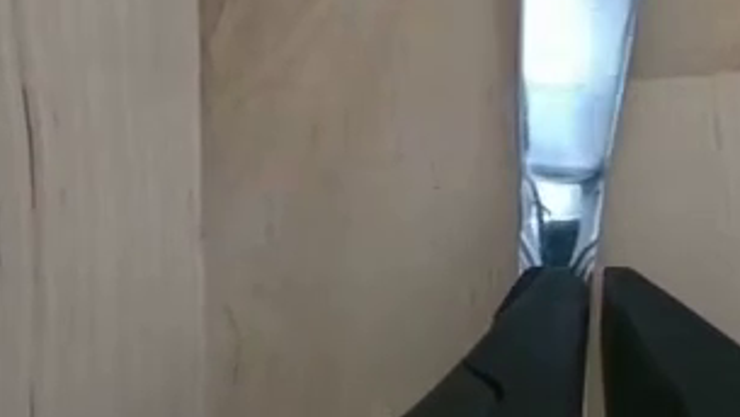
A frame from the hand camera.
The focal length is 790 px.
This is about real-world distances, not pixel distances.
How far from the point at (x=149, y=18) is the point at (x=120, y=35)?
0.005 m
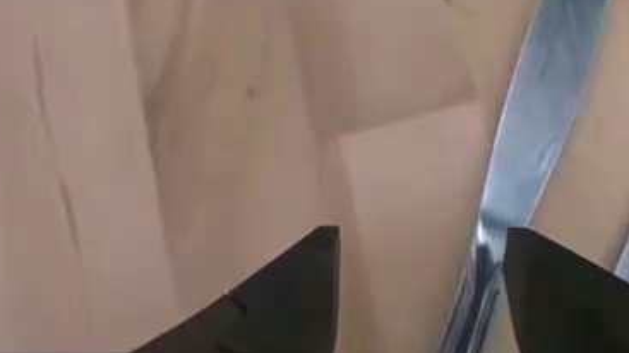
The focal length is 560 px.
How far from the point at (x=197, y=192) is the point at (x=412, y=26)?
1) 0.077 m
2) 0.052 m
1
